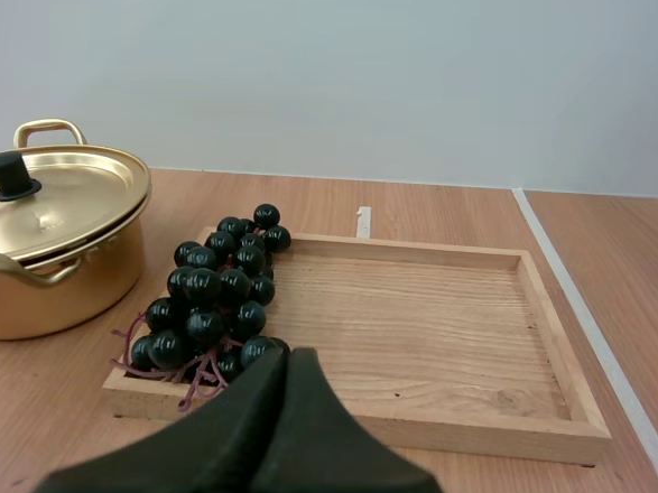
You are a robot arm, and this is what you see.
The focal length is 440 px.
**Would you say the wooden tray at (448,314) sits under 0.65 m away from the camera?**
yes

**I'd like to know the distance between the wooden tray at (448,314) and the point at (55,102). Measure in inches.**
around 18.1 in

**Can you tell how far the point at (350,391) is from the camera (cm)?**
around 24.8 cm

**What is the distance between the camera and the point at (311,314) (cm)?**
around 29.9 cm

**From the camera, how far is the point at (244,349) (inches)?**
around 9.0 in

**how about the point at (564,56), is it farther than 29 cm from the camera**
yes

